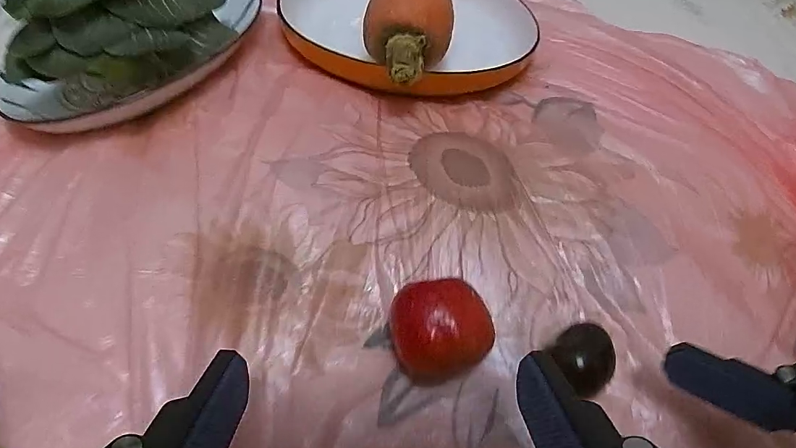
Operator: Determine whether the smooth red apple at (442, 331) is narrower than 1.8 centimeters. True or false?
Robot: False.
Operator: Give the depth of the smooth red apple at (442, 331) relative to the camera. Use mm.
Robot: 135 millimeters.
